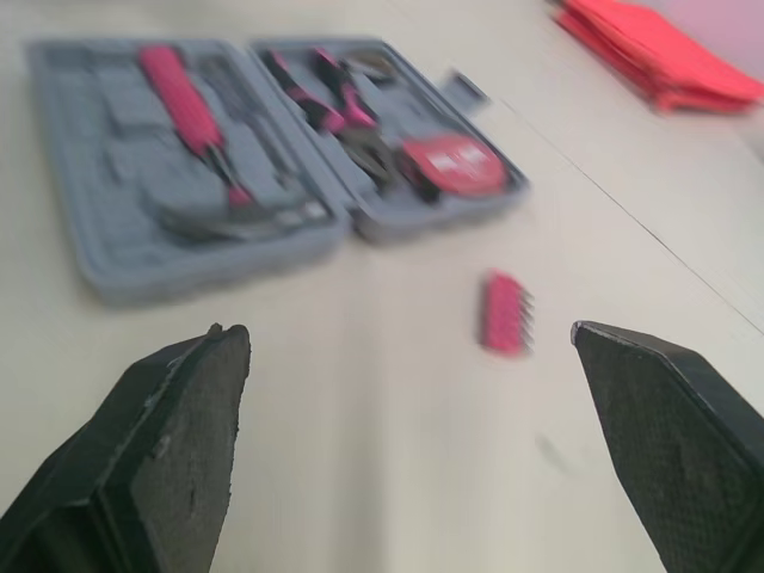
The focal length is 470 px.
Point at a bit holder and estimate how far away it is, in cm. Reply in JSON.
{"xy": [504, 313], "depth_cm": 22.9}
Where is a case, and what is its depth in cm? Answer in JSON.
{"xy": [179, 154], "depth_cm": 25.2}
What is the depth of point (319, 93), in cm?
32.3
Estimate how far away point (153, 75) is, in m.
0.283
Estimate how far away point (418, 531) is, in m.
0.164
